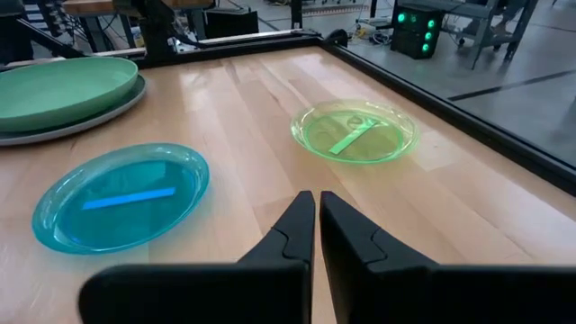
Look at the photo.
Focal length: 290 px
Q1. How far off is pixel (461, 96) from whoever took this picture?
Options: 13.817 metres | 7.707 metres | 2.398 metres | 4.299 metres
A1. 2.398 metres

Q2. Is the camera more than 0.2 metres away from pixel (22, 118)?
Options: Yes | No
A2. Yes

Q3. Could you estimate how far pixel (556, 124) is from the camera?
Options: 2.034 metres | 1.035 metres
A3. 2.034 metres

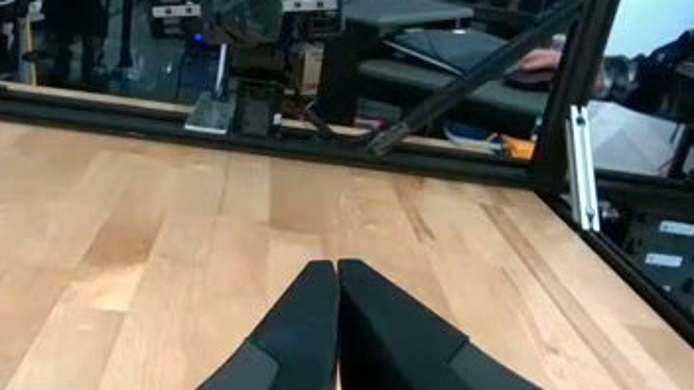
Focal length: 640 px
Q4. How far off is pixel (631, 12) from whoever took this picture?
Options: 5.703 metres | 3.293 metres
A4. 3.293 metres

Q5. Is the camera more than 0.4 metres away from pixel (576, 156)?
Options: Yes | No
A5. Yes

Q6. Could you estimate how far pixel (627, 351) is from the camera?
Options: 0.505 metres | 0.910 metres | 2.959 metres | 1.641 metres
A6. 0.505 metres

